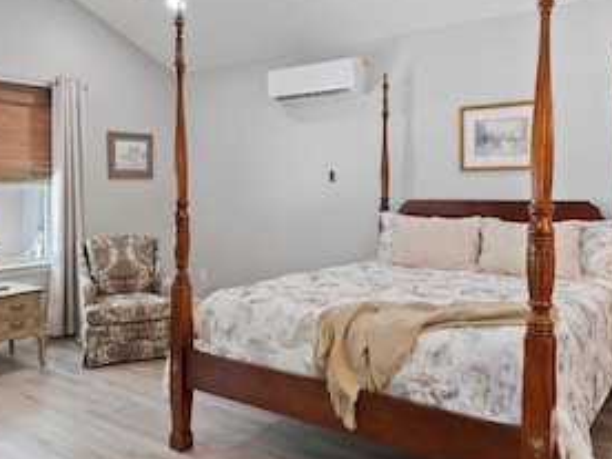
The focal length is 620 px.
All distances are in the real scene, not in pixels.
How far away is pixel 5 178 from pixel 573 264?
4280mm

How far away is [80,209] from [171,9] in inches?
75.4

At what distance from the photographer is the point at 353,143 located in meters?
5.22

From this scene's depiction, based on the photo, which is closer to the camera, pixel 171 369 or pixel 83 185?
pixel 171 369

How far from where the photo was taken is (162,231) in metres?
6.23

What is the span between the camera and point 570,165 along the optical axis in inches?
170

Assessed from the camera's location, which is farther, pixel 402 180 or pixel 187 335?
pixel 402 180

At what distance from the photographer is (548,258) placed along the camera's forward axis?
205 centimetres

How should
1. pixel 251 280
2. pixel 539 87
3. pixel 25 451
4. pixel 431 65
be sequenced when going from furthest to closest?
1. pixel 251 280
2. pixel 431 65
3. pixel 25 451
4. pixel 539 87

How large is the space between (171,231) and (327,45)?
95.5 inches

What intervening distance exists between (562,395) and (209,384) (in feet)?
5.19

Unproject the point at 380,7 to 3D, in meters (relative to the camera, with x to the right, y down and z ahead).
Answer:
(0.54, -1.68, 4.67)

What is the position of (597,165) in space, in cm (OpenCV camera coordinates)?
(189, -43, 423)

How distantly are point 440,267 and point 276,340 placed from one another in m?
1.76

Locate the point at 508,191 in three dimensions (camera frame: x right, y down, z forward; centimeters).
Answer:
(142, -28, 454)

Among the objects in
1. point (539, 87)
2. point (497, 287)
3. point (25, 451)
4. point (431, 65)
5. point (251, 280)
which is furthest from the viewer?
point (251, 280)

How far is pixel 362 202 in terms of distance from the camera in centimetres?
520

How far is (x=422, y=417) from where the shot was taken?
2374 mm

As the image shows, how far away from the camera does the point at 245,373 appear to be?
2.90 m

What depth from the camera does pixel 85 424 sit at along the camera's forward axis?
3388 mm

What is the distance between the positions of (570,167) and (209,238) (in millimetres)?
3421

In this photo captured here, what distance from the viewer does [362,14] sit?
15.7 ft

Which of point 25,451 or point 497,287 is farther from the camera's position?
point 497,287
